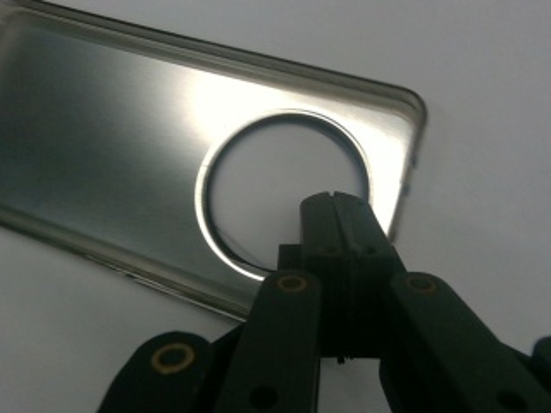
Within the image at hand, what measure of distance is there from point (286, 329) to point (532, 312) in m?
0.09

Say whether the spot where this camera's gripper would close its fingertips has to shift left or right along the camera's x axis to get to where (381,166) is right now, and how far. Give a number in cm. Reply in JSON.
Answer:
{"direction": "right", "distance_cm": 1.9}

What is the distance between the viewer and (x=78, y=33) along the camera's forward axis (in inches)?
5.72

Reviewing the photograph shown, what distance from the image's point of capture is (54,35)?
14.7 centimetres

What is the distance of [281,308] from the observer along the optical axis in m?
0.06

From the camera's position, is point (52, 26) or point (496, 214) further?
point (52, 26)

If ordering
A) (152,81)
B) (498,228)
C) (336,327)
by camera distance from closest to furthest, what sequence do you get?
(336,327), (498,228), (152,81)

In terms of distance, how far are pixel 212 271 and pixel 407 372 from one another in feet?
0.24

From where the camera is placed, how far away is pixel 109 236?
0.418 feet

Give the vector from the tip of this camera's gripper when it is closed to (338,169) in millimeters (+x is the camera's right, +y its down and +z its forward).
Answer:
(5, -19, 10)

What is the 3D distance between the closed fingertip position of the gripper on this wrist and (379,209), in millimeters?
19

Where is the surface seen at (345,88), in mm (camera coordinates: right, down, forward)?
(24, -40, 127)

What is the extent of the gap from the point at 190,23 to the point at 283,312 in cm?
12.0

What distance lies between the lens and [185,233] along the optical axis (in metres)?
0.12

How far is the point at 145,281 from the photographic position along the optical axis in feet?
0.40

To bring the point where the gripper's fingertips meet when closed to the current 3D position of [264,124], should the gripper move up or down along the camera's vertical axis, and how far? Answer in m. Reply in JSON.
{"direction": "up", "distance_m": 0.034}

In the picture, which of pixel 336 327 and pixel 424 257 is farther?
pixel 424 257

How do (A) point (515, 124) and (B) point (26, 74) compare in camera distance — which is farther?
(B) point (26, 74)

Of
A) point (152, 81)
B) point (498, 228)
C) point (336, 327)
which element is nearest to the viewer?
point (336, 327)

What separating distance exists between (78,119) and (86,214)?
3.5 centimetres

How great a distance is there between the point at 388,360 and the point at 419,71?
3.84 inches

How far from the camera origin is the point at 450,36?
12.6 cm

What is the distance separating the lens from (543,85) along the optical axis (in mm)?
118

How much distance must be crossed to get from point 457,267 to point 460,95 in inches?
2.25

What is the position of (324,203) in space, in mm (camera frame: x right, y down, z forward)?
(14, -1, 105)

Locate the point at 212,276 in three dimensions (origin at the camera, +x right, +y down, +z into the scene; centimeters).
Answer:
(-2.0, 2.2, 12.0)

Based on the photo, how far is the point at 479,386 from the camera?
0.04m
